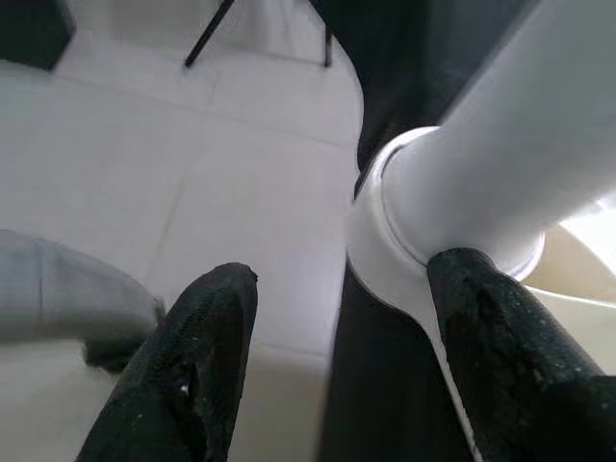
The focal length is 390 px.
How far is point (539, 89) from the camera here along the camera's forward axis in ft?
0.229

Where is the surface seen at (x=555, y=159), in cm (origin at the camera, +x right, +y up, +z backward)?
(4.8, 1.3, -7.5)

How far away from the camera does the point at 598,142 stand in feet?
0.229

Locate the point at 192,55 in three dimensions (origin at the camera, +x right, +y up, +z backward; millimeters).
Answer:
(-314, 461, -1048)

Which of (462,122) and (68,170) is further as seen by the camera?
(68,170)

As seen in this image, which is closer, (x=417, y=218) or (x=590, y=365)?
(x=590, y=365)

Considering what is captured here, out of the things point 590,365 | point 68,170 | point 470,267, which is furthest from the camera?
point 68,170

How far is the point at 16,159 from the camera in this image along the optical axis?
0.878 meters

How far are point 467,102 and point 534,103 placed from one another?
1.7cm

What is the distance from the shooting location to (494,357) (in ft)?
0.218

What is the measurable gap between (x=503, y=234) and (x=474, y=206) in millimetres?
11

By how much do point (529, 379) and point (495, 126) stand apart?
0.047 metres

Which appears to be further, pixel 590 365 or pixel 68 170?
pixel 68 170

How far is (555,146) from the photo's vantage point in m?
0.073

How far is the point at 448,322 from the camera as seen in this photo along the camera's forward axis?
0.085 m

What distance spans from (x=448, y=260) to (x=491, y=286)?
18 millimetres

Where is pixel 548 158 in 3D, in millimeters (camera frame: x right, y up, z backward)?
(46, 13, -75)

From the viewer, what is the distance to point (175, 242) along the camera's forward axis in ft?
2.920

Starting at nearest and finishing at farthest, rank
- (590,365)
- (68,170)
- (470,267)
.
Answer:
(590,365)
(470,267)
(68,170)

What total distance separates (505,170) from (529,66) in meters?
0.020

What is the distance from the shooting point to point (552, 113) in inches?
2.75

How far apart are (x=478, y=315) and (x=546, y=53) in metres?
0.048

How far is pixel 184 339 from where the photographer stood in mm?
67
